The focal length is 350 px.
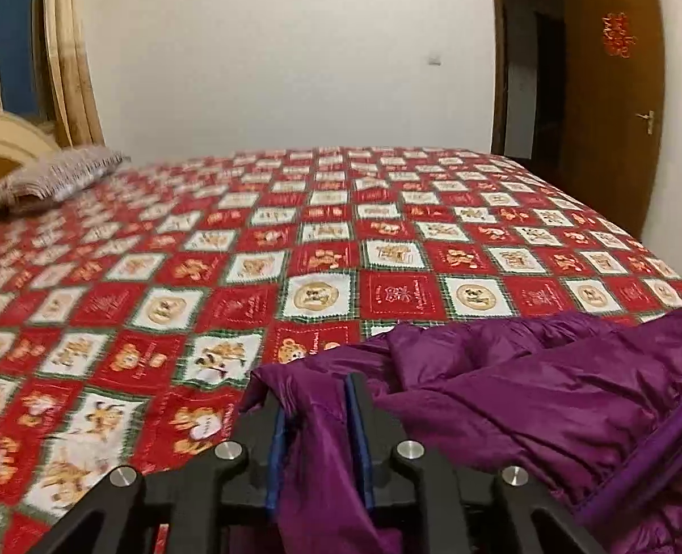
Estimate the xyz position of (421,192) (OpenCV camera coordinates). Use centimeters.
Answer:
(18.0, -18.7, 74.8)

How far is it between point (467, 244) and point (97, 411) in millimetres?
533

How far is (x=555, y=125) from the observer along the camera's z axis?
3.133 meters

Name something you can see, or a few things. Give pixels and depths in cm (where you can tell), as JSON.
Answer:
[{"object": "purple padded jacket", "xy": [567, 400]}, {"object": "striped pillow", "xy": [49, 176], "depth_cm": 83.8}]

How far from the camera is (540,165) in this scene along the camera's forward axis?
3.500m

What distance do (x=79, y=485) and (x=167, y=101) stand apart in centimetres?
213.4

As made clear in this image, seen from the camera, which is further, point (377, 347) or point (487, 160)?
point (487, 160)

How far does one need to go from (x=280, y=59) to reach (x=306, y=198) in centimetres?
149.5

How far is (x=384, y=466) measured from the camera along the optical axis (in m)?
0.070

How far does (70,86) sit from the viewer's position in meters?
1.125

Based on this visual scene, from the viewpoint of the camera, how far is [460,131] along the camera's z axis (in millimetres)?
2046

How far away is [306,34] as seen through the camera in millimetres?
1654

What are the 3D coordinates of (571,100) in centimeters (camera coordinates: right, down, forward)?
(179.8, -137.0, 200.6)

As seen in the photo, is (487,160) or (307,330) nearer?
(307,330)

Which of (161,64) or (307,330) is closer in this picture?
(307,330)

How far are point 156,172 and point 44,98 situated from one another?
0.933 m

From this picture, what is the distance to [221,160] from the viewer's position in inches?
45.64

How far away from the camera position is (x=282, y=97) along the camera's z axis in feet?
5.993
